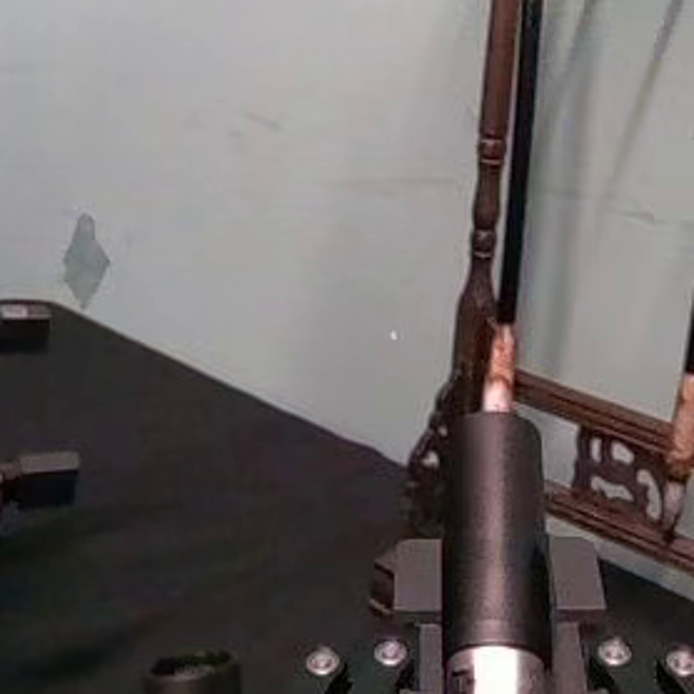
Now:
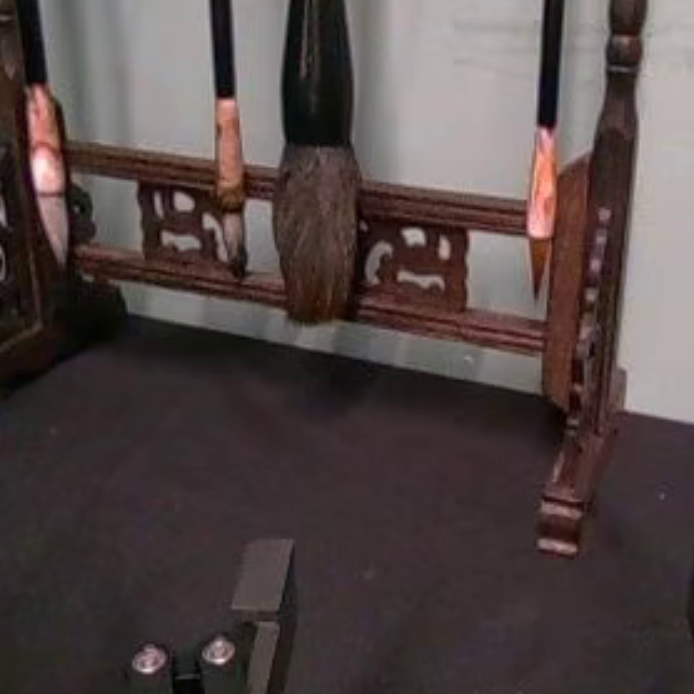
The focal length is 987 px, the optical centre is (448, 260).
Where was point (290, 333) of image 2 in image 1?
[691, 586]
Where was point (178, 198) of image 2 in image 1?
[617, 449]
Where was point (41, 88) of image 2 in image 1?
[508, 327]
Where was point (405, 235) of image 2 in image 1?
out of view
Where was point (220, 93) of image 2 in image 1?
[689, 369]
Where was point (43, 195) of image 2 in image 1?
[490, 423]
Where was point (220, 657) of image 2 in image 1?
on the gripper
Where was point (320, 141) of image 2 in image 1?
out of view
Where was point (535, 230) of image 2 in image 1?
out of view
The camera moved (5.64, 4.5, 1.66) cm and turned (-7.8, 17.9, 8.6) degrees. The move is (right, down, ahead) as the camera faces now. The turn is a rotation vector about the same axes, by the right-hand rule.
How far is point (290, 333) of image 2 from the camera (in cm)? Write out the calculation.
In image 1: (691, 586)
Lens distortion: small
Corrected for the turn = (691, 586) rotated by (7.8, -17.9, -8.6) degrees = (409, 420)
Disparity in x = 409 − 290 = 119 px
Pixels from centre = 409 − 448 = -39 px
Depth = (focal length × move right − pixels from centre × move ahead) ÷ disparity = (987 × 5.64 − (-39) × 1.66) ÷ 119 = (5566.68 − (-64.74)) ÷ 119 = 5631.42 ÷ 119 = 47.3 cm
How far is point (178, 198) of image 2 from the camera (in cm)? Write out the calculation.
In image 1: (617, 449)
Lens distortion: small
Corrected for the turn = (617, 449) rotated by (7.8, -17.9, -8.6) degrees = (322, 307)
Disparity in x = 322 − 178 = 144 px
Pixels from centre = 322 − 448 = -126 px
Depth = (focal length × move right − pixels from centre × move ahead) ÷ disparity = (987 × 5.64 − (-126) × 1.66) ÷ 144 = (5566.68 − (-209.16)) ÷ 144 = 5775.84 ÷ 144 = 40.1 cm
